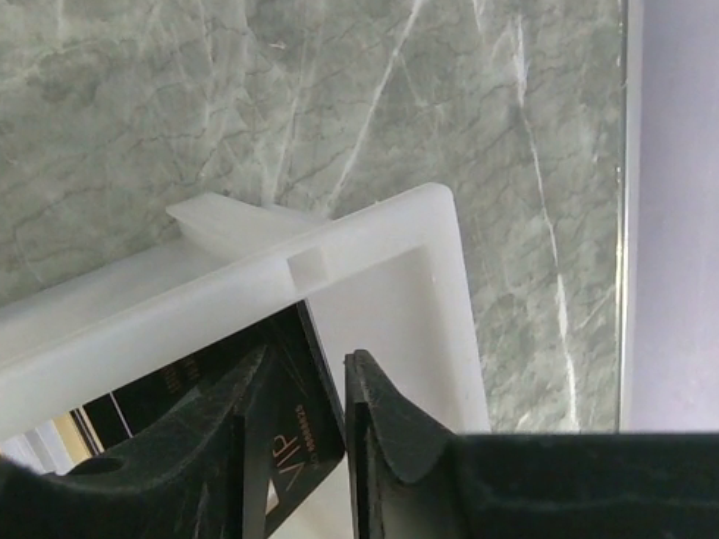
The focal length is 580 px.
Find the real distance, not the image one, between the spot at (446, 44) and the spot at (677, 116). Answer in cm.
15.7cm
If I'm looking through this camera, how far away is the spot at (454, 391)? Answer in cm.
13.2cm
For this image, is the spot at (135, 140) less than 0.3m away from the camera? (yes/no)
Yes
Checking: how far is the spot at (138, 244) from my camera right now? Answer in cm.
16.3cm
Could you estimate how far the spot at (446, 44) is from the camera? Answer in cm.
20.4cm
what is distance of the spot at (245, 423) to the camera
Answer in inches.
3.7in
